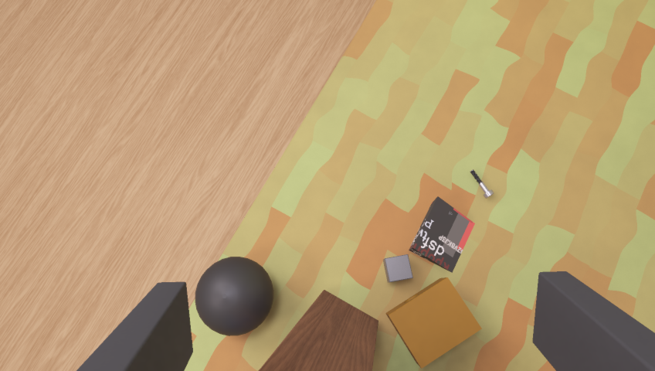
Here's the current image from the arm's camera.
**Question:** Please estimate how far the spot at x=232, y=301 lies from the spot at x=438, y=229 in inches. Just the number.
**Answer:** 7.5

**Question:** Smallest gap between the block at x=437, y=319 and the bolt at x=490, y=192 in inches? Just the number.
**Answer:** 3.5

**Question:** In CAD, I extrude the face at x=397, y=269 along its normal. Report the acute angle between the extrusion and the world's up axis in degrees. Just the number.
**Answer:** 0

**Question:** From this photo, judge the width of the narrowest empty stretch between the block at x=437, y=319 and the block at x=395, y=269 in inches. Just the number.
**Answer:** 0.6

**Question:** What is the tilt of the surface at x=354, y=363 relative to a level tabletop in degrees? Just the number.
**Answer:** 78

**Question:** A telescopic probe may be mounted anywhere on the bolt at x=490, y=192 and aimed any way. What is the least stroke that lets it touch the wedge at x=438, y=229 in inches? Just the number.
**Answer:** 1.0

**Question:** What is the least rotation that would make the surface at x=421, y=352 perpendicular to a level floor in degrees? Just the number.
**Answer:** 90

